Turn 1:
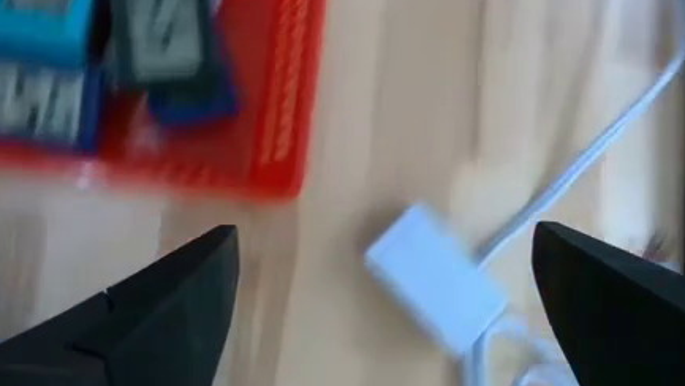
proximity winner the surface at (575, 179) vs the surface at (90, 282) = surface at (90, 282)
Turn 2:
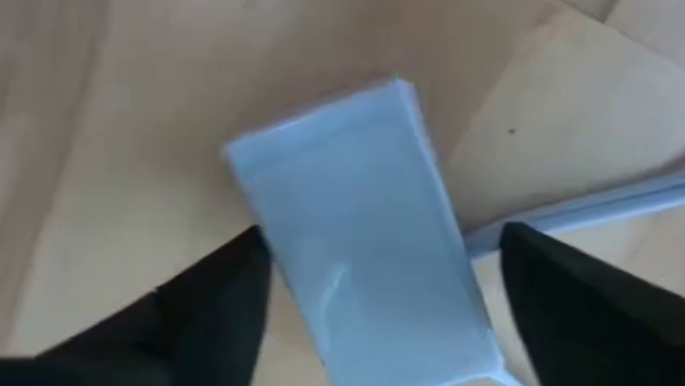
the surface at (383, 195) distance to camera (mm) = 88
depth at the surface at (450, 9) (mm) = 92
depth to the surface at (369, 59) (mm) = 96
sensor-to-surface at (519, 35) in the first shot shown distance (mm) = 264
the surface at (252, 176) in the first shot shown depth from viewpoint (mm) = 222
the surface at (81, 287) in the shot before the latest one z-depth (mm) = 215
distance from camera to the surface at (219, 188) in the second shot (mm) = 109
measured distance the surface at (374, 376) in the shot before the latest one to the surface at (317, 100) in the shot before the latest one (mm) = 130
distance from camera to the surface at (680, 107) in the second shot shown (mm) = 99
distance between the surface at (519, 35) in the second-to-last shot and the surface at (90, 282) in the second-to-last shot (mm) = 235
